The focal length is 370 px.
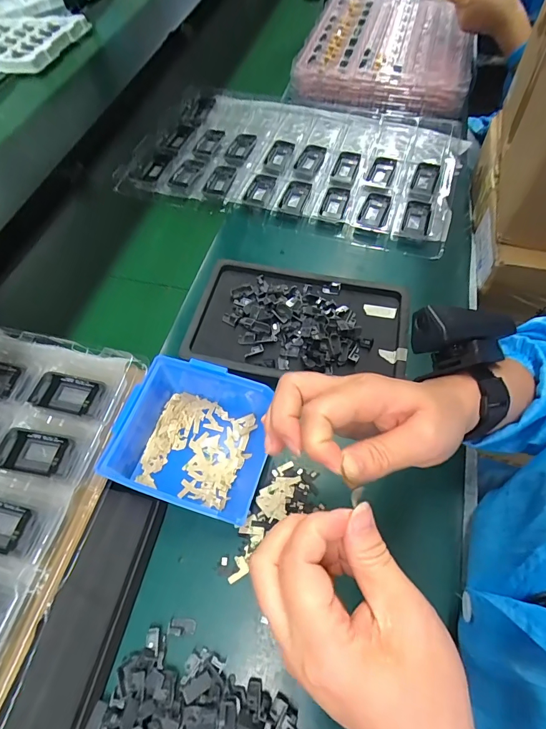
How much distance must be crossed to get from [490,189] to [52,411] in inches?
23.79

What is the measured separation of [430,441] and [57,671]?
1.034 ft

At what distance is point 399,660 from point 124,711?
0.246 m

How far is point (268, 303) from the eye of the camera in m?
0.450

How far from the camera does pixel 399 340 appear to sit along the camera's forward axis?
42.9 centimetres

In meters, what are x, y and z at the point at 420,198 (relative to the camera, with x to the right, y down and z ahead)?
(0.223, -0.251, 0.565)

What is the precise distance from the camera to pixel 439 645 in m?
0.164

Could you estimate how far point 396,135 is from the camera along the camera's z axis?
0.650m

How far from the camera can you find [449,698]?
0.151 meters

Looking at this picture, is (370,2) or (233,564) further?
(370,2)

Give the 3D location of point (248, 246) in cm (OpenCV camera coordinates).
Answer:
(-3.6, -17.0, 54.0)

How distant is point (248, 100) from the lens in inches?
26.48

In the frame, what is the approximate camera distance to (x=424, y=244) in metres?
0.515

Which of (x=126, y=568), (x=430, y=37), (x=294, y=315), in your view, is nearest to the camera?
(x=126, y=568)

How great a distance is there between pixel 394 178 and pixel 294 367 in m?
0.383

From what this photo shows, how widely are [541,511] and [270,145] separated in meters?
0.632

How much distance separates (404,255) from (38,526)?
509mm

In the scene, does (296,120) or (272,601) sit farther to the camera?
(296,120)

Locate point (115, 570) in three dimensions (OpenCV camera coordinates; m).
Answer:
(-0.131, 0.171, 0.312)

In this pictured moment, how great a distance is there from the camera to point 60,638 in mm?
287

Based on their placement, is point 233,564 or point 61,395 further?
point 61,395

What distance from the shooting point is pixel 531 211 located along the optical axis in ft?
1.333

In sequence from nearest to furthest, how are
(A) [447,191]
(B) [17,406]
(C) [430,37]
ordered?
1. (B) [17,406]
2. (A) [447,191]
3. (C) [430,37]
